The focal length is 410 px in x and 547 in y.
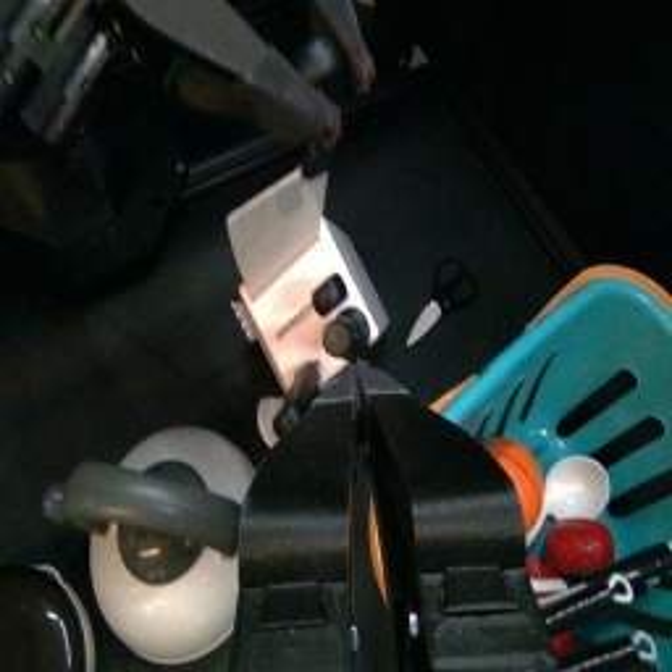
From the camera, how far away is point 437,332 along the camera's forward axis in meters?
0.409

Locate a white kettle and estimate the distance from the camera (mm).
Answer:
[158, 565], 244 mm

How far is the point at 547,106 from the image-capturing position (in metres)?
0.422

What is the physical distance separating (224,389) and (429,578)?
1.034ft

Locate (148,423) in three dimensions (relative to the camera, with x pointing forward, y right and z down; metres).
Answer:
(0.347, -0.160, 0.057)

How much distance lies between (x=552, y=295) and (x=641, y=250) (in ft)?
0.273

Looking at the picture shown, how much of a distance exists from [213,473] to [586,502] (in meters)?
0.299

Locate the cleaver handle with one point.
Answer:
(321,295)

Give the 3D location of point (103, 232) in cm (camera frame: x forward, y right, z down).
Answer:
(37.9, -21.7, -7.1)

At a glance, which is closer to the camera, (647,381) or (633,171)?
(647,381)

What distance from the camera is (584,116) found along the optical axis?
1.290ft

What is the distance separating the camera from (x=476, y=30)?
1.529 ft

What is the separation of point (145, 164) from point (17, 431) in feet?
0.703

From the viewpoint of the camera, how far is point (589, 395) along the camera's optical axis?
34.1 centimetres

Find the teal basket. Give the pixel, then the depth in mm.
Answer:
[591, 368], 328 mm

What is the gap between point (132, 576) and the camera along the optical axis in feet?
0.805

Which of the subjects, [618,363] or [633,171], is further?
[633,171]

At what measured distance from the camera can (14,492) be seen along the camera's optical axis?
1.034 ft

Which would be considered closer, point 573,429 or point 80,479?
point 80,479

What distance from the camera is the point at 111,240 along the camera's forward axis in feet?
1.244
